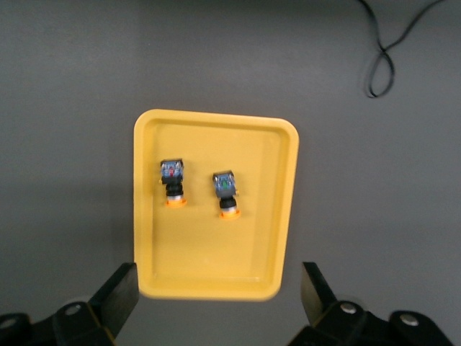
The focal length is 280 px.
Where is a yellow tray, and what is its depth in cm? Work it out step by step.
Pixel: (194, 255)
Edges: (134, 203), (290, 206)
Span in pixels = sqrt((290 - 134)^2 + (206 - 203)^2) = 156 px
True span: about 26.6 cm
Distance = focal length * true span / span in pixels = 280 * 26.6 / 156 = 47.7 cm
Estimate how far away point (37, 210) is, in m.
0.489
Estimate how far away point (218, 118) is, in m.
0.444
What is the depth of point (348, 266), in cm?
55.1
